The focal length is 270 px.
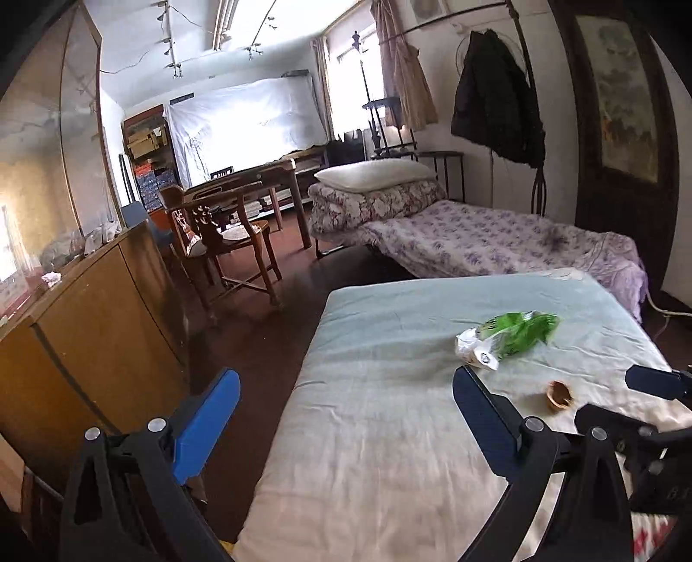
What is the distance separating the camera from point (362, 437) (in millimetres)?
207

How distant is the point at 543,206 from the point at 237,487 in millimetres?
1896

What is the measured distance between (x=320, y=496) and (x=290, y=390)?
31.76 inches

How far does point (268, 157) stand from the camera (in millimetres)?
2939

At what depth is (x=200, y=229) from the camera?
1.104m

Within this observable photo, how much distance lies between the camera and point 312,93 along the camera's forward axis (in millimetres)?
2886

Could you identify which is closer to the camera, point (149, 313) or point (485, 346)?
point (485, 346)

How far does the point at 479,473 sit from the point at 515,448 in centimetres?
13.4

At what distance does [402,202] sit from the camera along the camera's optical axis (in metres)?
1.405

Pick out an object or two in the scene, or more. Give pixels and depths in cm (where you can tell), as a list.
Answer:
- wooden cabinet (94,311)
- pale cloth-covered table (389,432): 20.6 cm
- floral-covered bed (475,242)
- dark coat (498,95): 73.2 cm
- pillow (372,173): 138.8 cm

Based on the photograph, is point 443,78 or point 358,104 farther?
point 358,104

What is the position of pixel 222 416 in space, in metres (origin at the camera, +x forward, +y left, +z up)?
(0.088, 0.048, -0.048)

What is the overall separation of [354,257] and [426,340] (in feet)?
5.071

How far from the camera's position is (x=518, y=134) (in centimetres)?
83.2

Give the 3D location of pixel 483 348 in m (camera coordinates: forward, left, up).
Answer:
(0.245, -0.141, -0.056)

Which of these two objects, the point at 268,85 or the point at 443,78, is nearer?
the point at 443,78

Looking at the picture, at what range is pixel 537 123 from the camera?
2.802 ft

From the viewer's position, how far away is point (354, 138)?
276.4 centimetres
